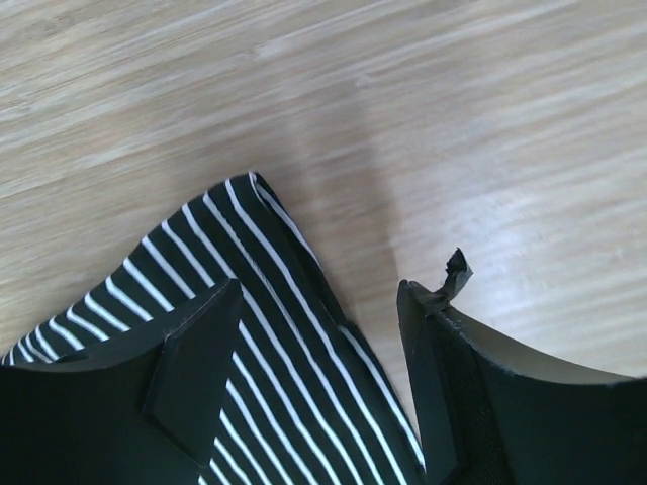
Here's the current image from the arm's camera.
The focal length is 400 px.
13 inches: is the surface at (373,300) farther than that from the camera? Nope
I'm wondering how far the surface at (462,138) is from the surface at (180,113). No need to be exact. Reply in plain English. About 4 inches, straight-line.
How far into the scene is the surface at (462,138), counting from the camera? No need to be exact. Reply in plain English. That's 6 inches.
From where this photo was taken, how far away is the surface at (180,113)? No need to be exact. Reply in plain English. Looks like 6 inches.
